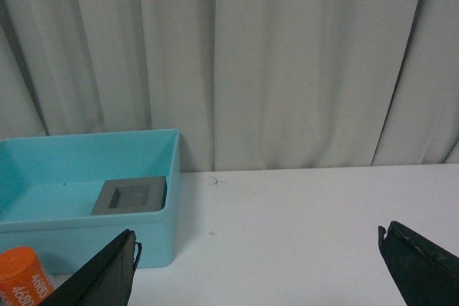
Would the orange can remain out ahead of the end effector after it moves 4 in forward? yes
what sideways move puts the gripper in line with the orange can? Reply in plain English. The lateral shift required before the jaws line up with the orange can is 8.6 in left.
Up or down, going by the wrist camera, to point the end effector at the orange can? Reply in plain English. In the camera picture, the jaws need to travel toward the orange can by going down.
